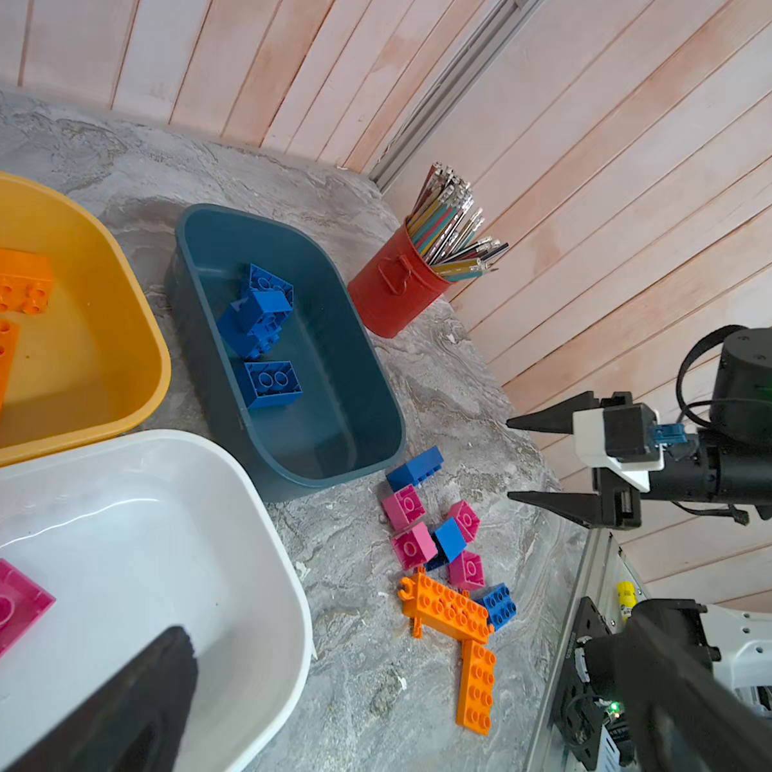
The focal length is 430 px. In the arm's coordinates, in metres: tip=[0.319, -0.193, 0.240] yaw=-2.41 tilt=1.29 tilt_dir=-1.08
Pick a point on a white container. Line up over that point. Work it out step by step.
White container: pixel (131, 521)
Where the gripper would land: (116, 749)
Offset right in the picture ≈ -0.034 m (measured in the arm's xy plane; from this camera angle, the point appears right of the landing spot)
Offset up in the picture ≈ 0.104 m
Picture right, in the arm's axes = (cos(yaw), sin(yaw)) = (cos(-2.41), sin(-2.41)) = (-0.744, -0.668)
Picture up, in the arm's axes = (-sin(yaw), cos(yaw)) = (0.668, -0.744)
Move = offset right * picture right + offset up * picture up = -0.034 * (-0.744, -0.668) + 0.104 * (0.668, -0.744) = (0.095, -0.055) m
Target = tip + move = (0.319, -0.193) + (0.095, -0.055) = (0.414, -0.248) m
Distance to move = sqrt(0.095^2 + (-0.055)^2) = 0.110 m
Lined up to begin with (within 0.02 m)? 0.110 >= 0.02, so no
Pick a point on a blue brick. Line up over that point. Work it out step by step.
Blue brick: pixel (414, 473)
Where the gripper would land: (116, 749)
Offset right in the picture ≈ 0.187 m
Offset up in the picture ≈ 0.218 m
Picture right, in the arm's axes = (cos(yaw), sin(yaw)) = (cos(-2.41), sin(-2.41)) = (-0.744, -0.668)
Picture up, in the arm's axes = (-sin(yaw), cos(yaw)) = (0.668, -0.744)
Move = offset right * picture right + offset up * picture up = 0.187 * (-0.744, -0.668) + 0.218 * (0.668, -0.744) = (0.006, -0.287) m
Target = tip + move = (0.319, -0.193) + (0.006, -0.287) = (0.325, -0.480) m
Distance to move = sqrt(0.006^2 + (-0.287)^2) = 0.287 m
Lined up to begin with (within 0.02 m)? 0.287 >= 0.02, so no
